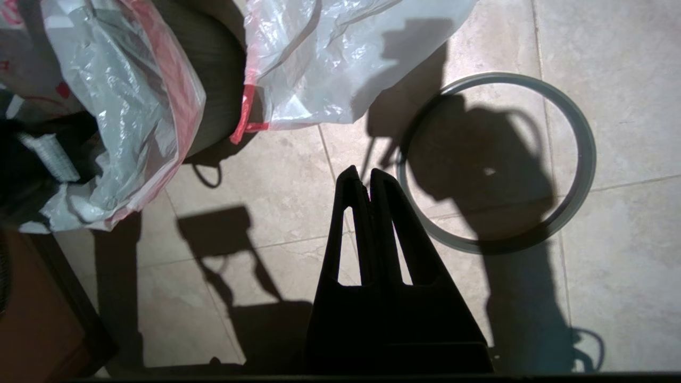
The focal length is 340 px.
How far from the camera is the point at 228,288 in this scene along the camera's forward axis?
0.65 meters

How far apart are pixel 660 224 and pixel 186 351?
860 mm

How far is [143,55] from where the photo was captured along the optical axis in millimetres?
260

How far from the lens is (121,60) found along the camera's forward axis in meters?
0.25

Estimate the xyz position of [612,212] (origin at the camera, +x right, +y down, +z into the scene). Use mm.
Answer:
(372, 26, 466)

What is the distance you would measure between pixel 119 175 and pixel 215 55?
0.21m

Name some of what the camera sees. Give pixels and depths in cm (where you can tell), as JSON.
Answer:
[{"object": "grey hoop", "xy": [585, 143]}, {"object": "black ribbed bin", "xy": [213, 80], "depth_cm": 41.4}]

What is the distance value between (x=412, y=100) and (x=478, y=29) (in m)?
0.12

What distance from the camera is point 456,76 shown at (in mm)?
450

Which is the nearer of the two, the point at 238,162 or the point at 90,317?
the point at 238,162

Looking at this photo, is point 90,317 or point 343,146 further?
point 90,317

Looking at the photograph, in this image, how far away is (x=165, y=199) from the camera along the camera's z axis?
0.61m

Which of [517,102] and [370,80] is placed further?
[517,102]

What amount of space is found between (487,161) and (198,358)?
690 mm

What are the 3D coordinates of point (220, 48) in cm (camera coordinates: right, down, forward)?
(-15.7, -18.8, 44.2)

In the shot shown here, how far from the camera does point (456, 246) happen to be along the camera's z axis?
20.64 inches

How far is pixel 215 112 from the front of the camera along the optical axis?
0.43 meters

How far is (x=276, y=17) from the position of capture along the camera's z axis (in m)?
0.30
